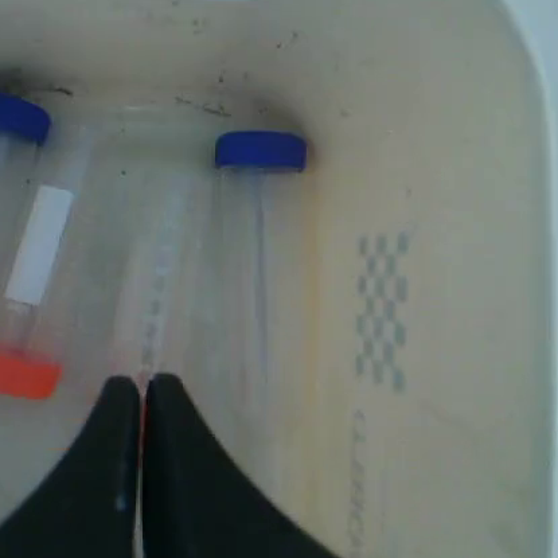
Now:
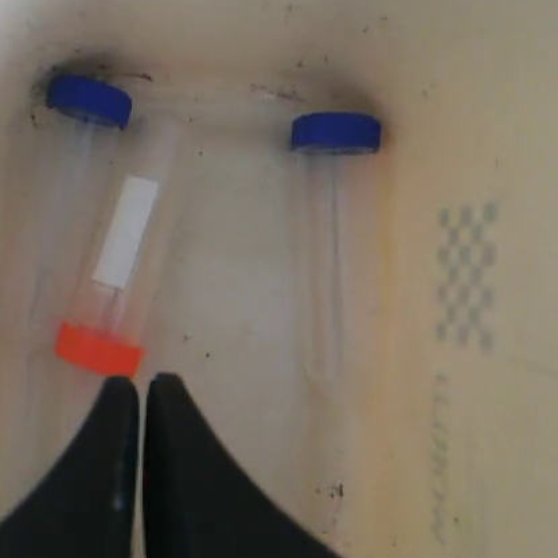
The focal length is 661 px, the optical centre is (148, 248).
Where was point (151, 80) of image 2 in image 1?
[70, 94]
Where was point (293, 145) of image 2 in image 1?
[217, 164]
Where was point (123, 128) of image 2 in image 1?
[40, 144]
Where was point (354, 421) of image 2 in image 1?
[282, 452]
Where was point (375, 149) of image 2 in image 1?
[301, 169]
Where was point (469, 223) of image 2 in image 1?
[385, 254]
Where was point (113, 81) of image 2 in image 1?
[29, 95]
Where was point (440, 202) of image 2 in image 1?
[359, 229]
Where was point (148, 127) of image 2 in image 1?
[67, 143]
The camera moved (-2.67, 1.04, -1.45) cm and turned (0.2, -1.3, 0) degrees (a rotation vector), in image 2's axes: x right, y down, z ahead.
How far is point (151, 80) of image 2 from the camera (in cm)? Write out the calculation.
Same point in image 1: (70, 94)
Lens distortion: small
Without the rotation = (70, 94) rotated by (-0.2, 1.3, 0) degrees = (85, 97)
Shift in x = 85 - 151 = -66 px
Pixels from centre = 85 - 148 = -63 px
Depth = (focal length * move right - pixels from centre * move ahead) / shift = (661 * (-2.67) - (-63) * (-1.45)) / (-66) = (-1764.87 - 91.35) / (-66) = -1856.22 / (-66) = 28.1 cm
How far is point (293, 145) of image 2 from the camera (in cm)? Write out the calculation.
Same point in image 1: (217, 164)
Lens distortion: small
Without the rotation = (217, 164) rotated by (-0.2, 1.3, 0) degrees = (232, 166)
Shift in x = 232 - 293 = -61 px
Pixels from centre = 232 - 148 = 84 px
Depth = (focal length * move right - pixels from centre * move ahead) / shift = (661 * (-2.67) - 84 * (-1.45)) / (-61) = (-1764.87 - (-121.8)) / (-61) = -1643.07 / (-61) = 26.9 cm
